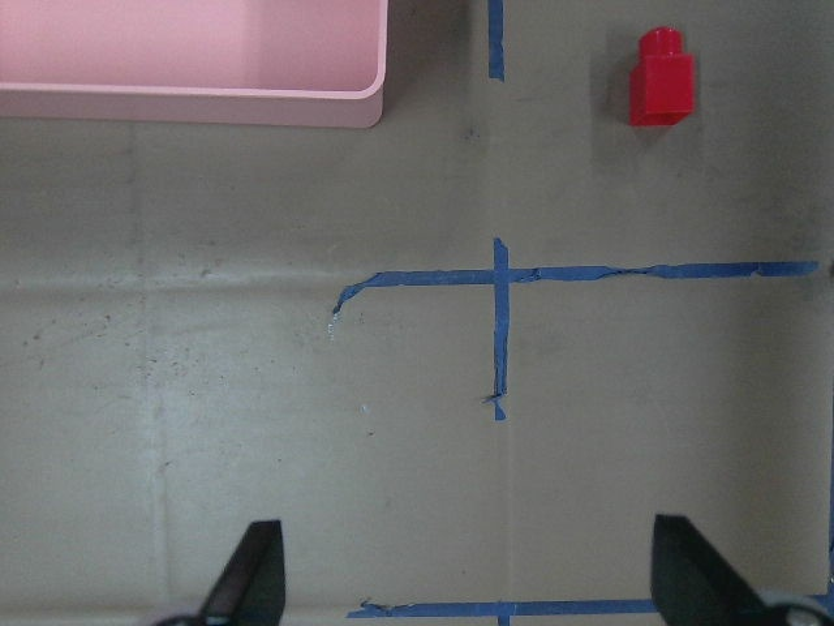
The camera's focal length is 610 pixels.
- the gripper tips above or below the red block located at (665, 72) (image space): below
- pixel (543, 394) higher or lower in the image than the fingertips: higher
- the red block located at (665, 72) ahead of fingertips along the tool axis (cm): 24
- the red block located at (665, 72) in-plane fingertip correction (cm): right: 14, then up: 18
